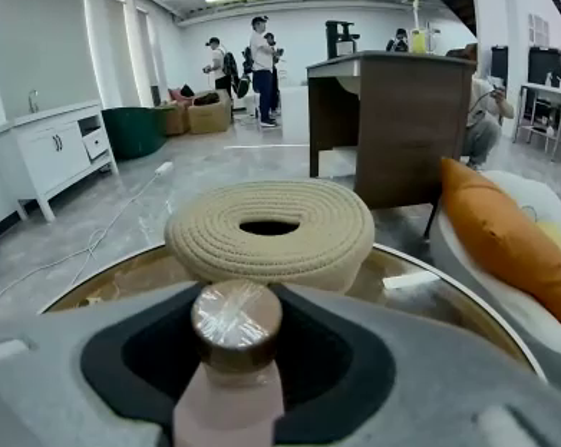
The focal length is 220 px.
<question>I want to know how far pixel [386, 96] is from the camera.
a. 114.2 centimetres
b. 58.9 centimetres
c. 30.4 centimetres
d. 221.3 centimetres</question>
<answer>b. 58.9 centimetres</answer>
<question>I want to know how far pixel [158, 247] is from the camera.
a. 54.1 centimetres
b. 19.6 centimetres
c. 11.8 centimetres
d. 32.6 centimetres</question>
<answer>d. 32.6 centimetres</answer>
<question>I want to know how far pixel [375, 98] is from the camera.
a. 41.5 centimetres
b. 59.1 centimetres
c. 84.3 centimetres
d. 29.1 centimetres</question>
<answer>b. 59.1 centimetres</answer>
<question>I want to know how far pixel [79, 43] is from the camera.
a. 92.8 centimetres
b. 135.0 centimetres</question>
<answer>b. 135.0 centimetres</answer>
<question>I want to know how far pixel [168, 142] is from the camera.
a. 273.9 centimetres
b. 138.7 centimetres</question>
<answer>a. 273.9 centimetres</answer>
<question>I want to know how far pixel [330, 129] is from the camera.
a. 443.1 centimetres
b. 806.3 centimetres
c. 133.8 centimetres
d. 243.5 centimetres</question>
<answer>c. 133.8 centimetres</answer>
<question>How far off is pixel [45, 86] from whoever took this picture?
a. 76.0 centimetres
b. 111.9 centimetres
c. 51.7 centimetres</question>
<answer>b. 111.9 centimetres</answer>
